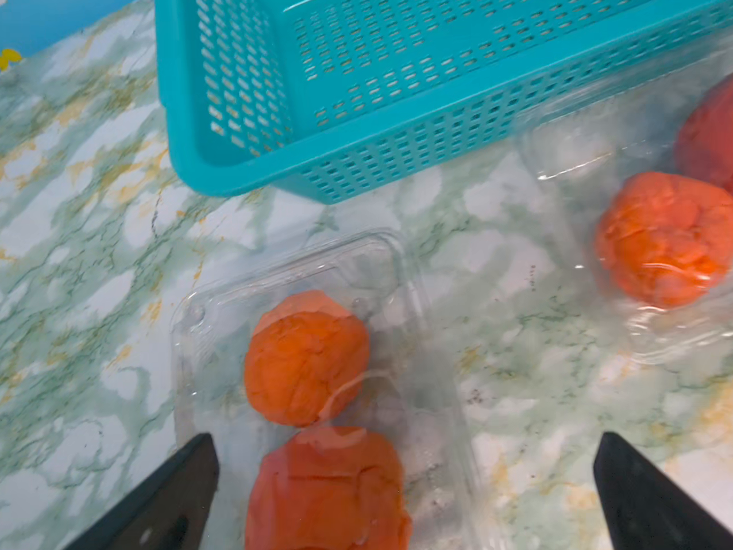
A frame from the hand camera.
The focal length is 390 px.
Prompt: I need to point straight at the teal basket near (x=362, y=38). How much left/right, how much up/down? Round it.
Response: The alignment correction needed for the teal basket near (x=362, y=38) in the gripper's frame is 3 centimeters left and 8 centimeters up.

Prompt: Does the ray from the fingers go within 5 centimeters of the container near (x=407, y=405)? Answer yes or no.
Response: No.

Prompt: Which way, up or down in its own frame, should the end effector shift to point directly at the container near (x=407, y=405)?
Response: For pointing at the container near (x=407, y=405), the required vertical shift in the gripper's own frame is down.

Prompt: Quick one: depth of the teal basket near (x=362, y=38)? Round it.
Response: The picture puts the teal basket near (x=362, y=38) at a depth of 32 centimeters.

